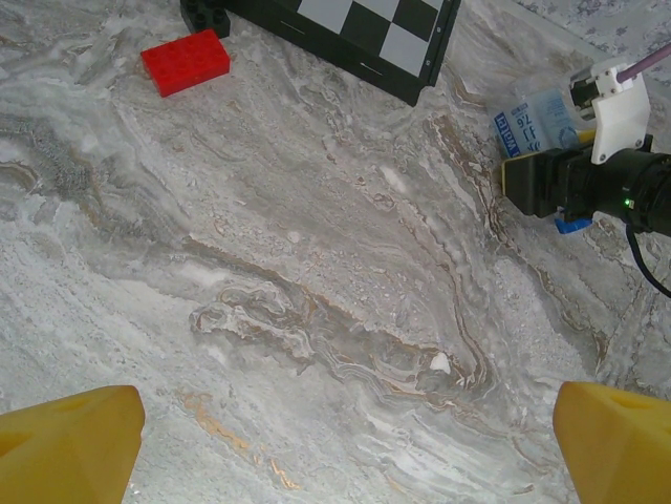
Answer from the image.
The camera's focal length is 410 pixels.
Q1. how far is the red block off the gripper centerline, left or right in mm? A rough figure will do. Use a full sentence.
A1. To line the gripper up with the red block, it needs to move 124 mm left.

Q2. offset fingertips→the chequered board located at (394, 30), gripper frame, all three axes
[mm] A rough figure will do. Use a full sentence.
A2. In the tool frame, the chequered board is offset from the fingertips by 44 mm right, 93 mm up and 358 mm forward.

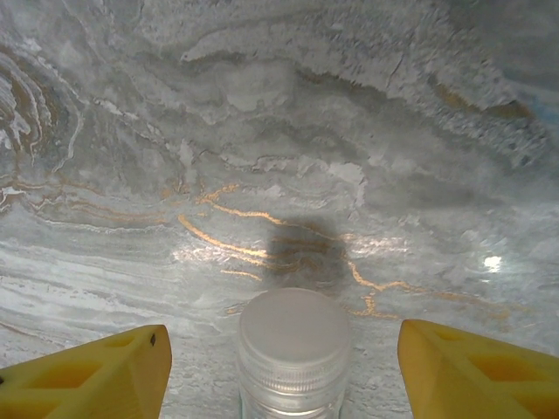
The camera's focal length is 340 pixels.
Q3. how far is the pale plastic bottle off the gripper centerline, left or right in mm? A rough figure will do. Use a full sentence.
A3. To line the gripper up with the pale plastic bottle, it needs to move 3 mm right.

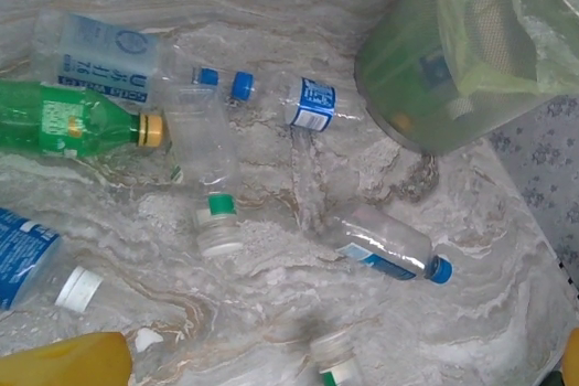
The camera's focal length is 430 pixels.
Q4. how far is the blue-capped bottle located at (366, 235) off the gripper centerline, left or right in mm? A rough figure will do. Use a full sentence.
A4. To line the gripper up with the blue-capped bottle located at (366, 235), it needs to move 25 mm right.

